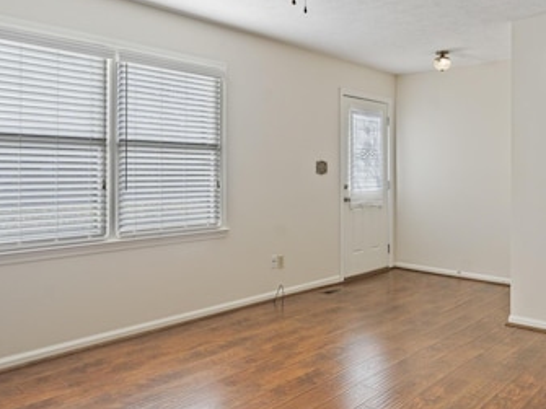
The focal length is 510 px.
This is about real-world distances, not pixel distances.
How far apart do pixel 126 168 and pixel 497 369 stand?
2.85 m

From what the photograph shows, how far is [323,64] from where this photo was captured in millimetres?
5291

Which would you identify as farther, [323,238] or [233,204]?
[323,238]

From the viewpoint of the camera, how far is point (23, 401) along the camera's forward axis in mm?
2946

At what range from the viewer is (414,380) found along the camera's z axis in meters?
3.00

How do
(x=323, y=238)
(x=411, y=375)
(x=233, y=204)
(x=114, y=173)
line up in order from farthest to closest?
(x=323, y=238) → (x=233, y=204) → (x=114, y=173) → (x=411, y=375)

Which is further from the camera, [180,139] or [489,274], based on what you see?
[489,274]

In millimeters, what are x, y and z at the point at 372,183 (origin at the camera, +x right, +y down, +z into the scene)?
(1186, -255, 5984)

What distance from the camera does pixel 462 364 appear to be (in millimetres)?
3220

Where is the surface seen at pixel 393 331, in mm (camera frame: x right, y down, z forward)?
(928, 962, 3910)

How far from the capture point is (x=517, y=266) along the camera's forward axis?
3.93m

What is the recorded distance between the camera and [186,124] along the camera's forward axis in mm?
4179

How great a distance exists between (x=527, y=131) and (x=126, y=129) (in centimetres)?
301

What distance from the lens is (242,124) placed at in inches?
180

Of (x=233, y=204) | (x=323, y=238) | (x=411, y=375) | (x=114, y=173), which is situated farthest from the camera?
(x=323, y=238)

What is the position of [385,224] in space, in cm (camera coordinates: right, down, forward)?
(139, 23, 620)

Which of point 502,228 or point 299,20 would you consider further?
point 502,228

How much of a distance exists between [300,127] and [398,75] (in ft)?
6.26

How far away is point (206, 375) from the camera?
3.19 metres

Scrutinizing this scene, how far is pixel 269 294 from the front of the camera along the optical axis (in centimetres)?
487

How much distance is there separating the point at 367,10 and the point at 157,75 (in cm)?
167

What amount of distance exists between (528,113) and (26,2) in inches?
141

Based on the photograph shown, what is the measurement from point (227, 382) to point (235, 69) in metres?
2.61
